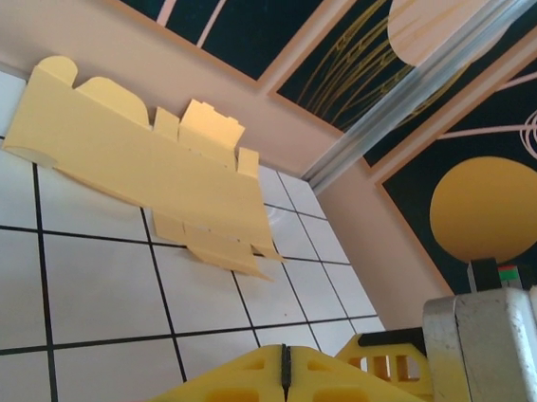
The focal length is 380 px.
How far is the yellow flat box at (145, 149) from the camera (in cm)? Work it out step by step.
Physical size ≈ 32.1 cm
Edges: (28, 83), (267, 217)
Size in the image = sqrt((267 - 28)^2 + (217 - 83)^2) = 274 px
Distance from the camera = focal length * physical size / size in the image = 380 * 32.1 / 274 = 44.5 cm
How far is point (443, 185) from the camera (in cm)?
65.1
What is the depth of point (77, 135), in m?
0.390
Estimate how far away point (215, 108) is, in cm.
57.3
